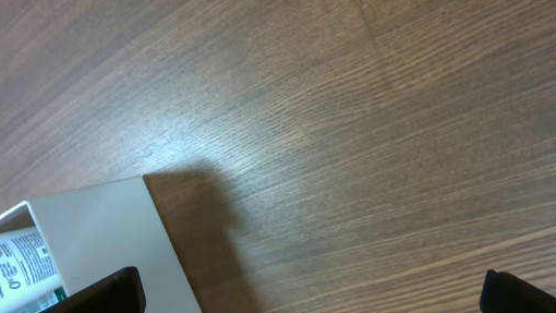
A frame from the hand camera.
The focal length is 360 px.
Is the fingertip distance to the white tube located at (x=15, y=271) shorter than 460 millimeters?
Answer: yes
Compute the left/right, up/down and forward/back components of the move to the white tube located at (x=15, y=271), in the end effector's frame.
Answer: left: 214 millimeters, then down: 103 millimeters, then forward: 115 millimeters
